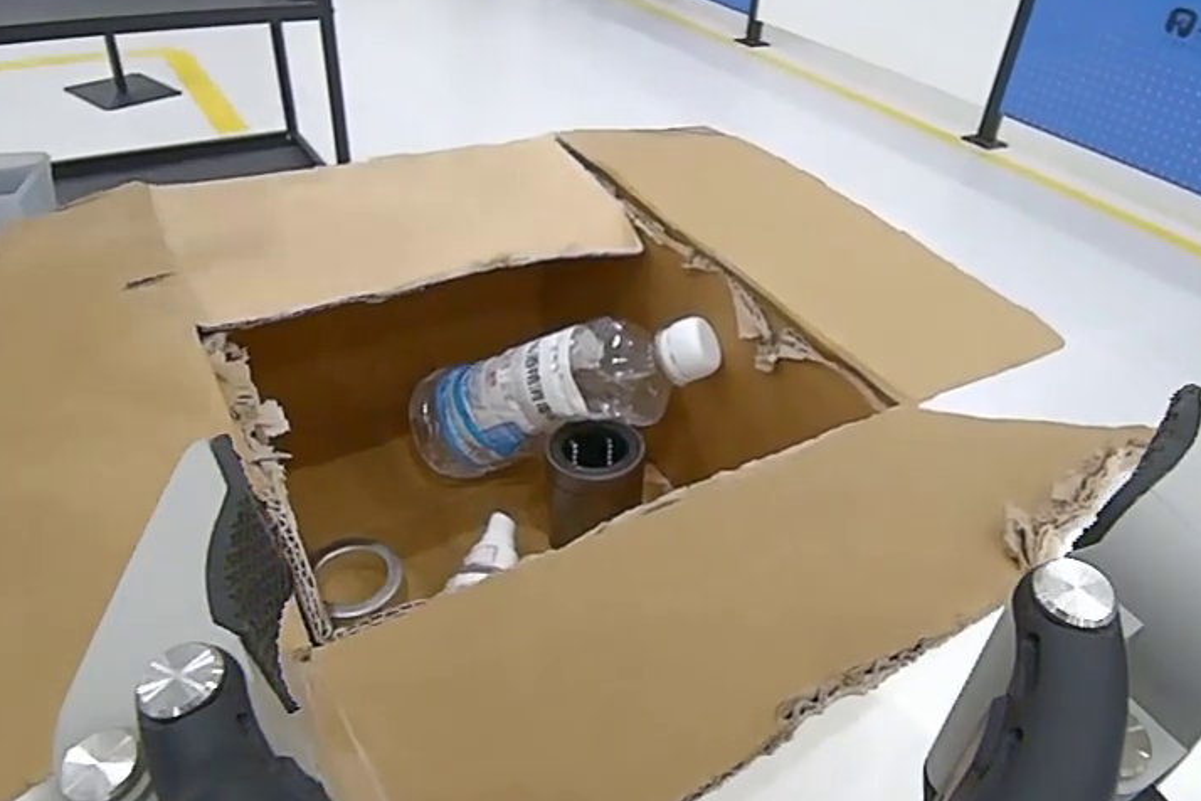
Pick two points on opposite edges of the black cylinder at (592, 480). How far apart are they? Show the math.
Actual span ≈ 4.4 cm
Edges: (553, 484), (643, 477)
Span in pixels = √((643 - 553)² + (484 - 477)²) = 90 px
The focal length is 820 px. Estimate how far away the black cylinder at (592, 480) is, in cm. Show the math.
Depth = focal length · actual span / span in pixels = 820 · 4.4 / 90 = 40.1 cm
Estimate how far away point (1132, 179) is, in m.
2.949
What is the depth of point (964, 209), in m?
2.614
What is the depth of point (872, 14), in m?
3.427
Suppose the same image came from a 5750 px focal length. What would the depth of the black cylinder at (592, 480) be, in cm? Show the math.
Depth = focal length · actual span / span in pixels = 5750 · 4.4 / 90 = 281.1 cm
